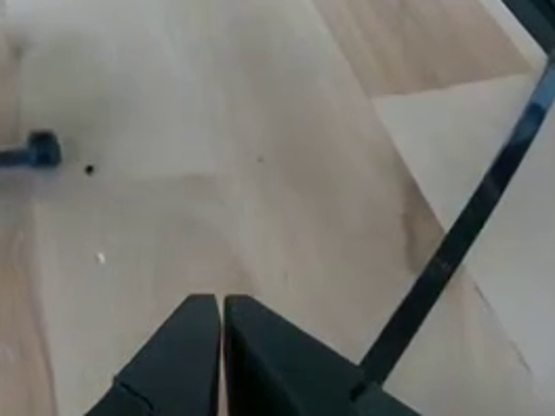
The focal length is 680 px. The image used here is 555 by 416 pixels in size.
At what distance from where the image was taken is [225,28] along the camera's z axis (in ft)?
0.624

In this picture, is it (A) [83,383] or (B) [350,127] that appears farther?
(B) [350,127]

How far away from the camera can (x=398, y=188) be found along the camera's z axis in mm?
162

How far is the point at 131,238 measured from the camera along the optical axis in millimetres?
145

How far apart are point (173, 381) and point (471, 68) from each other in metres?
0.144

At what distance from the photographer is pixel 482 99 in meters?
0.183

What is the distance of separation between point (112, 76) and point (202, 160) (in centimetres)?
3.7

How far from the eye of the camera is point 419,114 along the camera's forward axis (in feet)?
0.582

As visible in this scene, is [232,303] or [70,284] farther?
[70,284]

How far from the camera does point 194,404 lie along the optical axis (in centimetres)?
6.8

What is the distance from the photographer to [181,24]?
0.620 feet

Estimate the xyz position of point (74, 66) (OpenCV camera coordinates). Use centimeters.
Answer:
(-5.4, -3.8, 17.5)

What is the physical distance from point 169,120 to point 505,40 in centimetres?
9.6

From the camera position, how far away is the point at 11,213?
0.474 ft

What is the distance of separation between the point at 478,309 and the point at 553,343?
1.5 cm

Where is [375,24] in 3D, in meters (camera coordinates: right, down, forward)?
(0.026, -0.051, 0.197)

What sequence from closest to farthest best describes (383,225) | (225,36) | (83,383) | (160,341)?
(160,341) → (83,383) → (383,225) → (225,36)
